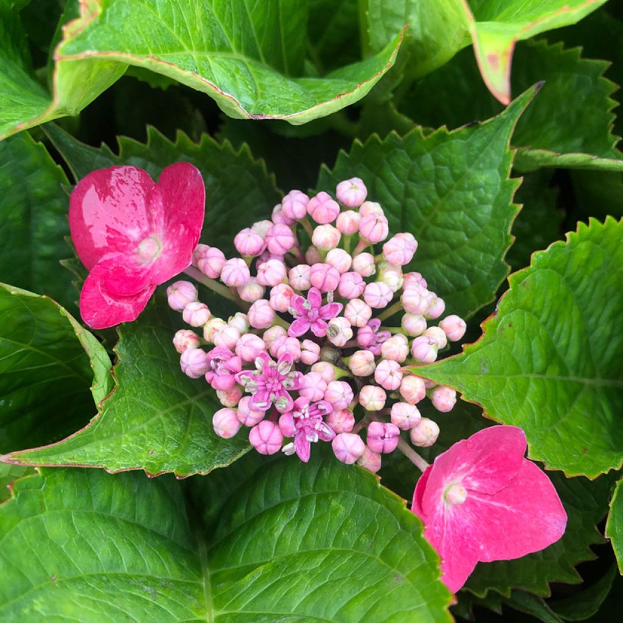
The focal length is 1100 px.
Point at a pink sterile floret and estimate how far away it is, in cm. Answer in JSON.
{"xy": [486, 503], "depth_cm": 18.1}
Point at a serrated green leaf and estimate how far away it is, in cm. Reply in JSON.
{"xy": [147, 413], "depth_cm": 17.0}
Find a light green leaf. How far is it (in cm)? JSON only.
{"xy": [446, 201], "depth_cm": 18.7}
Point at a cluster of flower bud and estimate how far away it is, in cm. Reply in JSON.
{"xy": [319, 332], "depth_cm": 16.9}
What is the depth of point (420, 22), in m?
0.19
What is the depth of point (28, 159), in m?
0.19
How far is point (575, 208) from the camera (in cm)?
23.0
